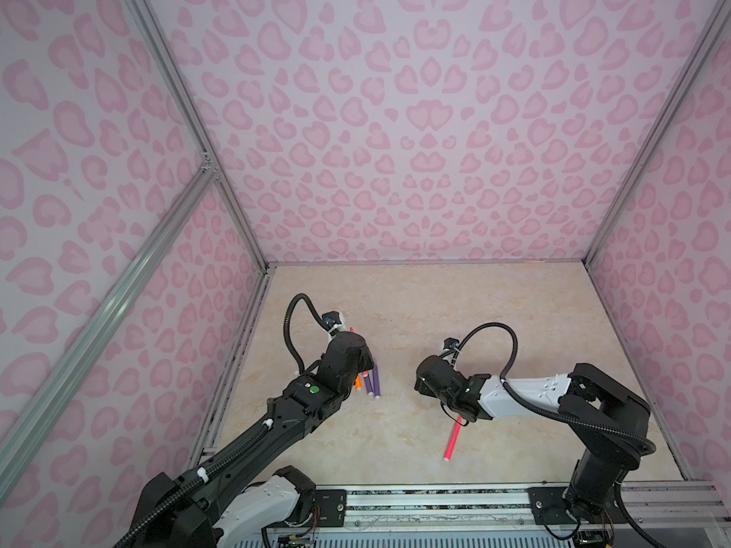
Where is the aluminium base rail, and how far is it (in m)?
(488, 508), 0.757 m
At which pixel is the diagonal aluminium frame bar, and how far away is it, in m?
(159, 241), 0.729 m
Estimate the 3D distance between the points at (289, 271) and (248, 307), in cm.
18.5
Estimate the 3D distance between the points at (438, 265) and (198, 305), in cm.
75.2
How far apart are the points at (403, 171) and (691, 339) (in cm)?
86.9
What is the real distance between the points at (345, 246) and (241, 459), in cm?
84.6
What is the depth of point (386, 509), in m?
0.757
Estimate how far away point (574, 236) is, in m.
1.190
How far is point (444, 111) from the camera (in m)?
0.882
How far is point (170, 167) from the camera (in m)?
0.812
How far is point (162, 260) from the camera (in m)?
0.734
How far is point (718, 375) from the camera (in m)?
0.772
